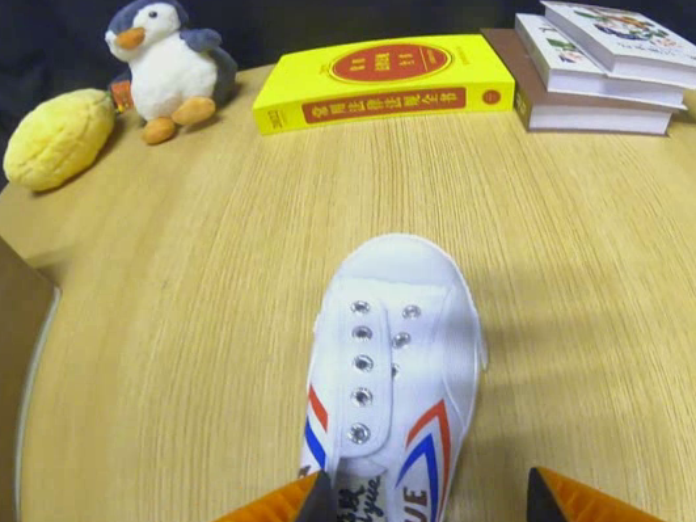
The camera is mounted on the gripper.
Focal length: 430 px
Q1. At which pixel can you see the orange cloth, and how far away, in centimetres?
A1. Not visible

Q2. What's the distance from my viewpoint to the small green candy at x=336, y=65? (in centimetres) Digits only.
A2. Not in this picture

Q3. Give the depth of the wooden tabletop at x=686, y=342 relative to the camera. (in centimetres) Digits only.
A3. 19.9

